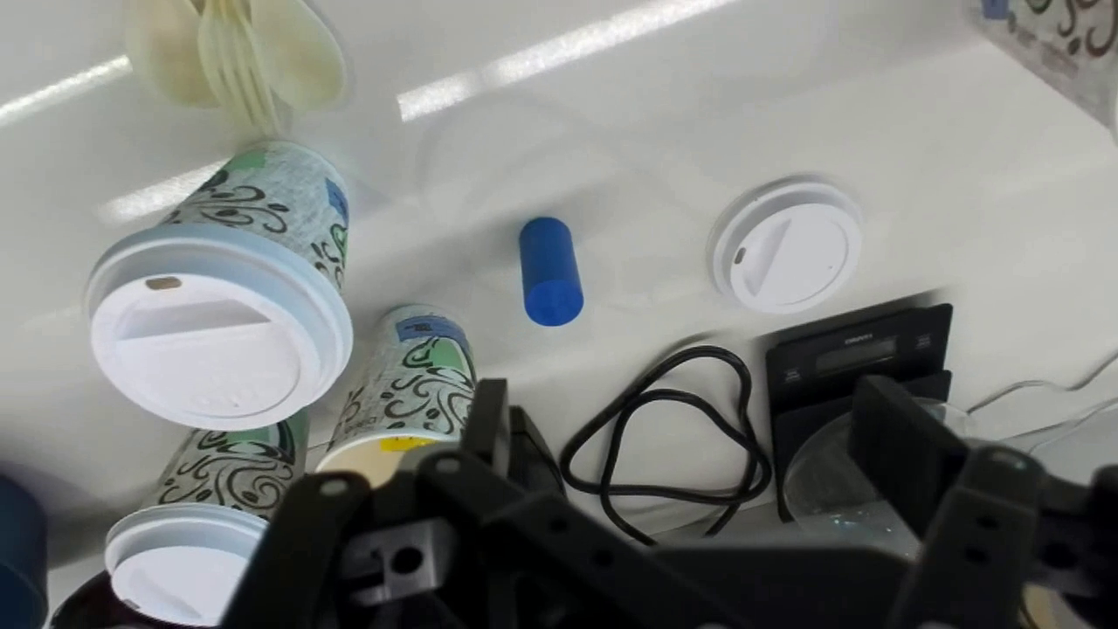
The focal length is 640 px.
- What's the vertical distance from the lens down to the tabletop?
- about 30.7 cm
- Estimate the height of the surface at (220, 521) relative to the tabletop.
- about 12.5 cm
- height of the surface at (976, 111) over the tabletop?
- about 0.0 cm
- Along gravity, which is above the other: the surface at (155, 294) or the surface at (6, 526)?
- the surface at (155, 294)
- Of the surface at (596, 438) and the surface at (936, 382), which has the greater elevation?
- the surface at (936, 382)
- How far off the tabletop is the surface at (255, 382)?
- about 12.7 cm
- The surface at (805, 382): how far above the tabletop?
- about 1.6 cm
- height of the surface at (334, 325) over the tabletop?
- about 11.6 cm
